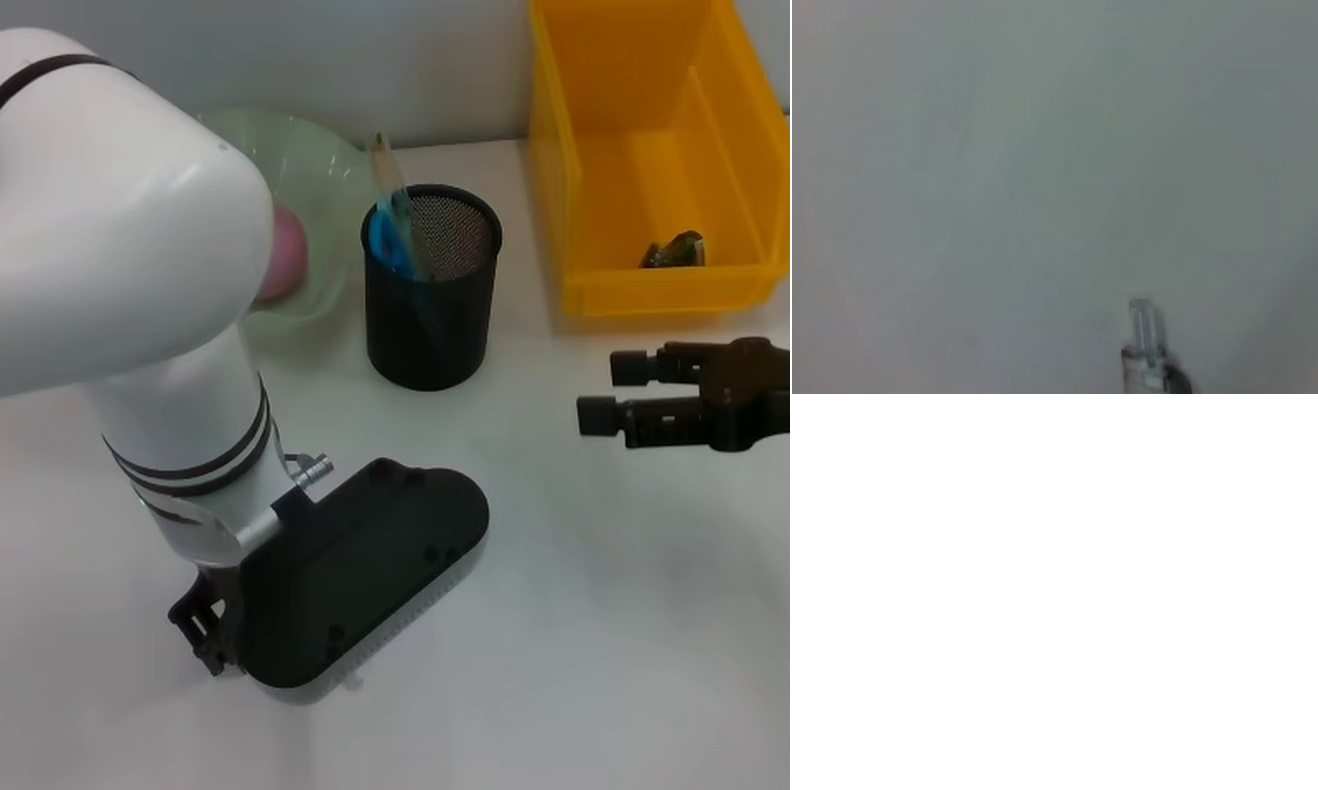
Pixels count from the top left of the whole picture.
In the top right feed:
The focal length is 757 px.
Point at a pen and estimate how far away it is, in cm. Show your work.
Location: (1150, 383)
Edge pixels: (1124, 378), (1185, 373)
Apparent span = √((1185 − 1124)² + (378 − 373)²) = 61 px
True span ≈ 1.5 cm
Distance = focal length × true span ÷ apparent span = 757 × 1.5 ÷ 61 = 18.6 cm
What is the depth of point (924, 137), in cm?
19.7
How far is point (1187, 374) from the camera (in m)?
0.191
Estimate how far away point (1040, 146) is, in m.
0.194
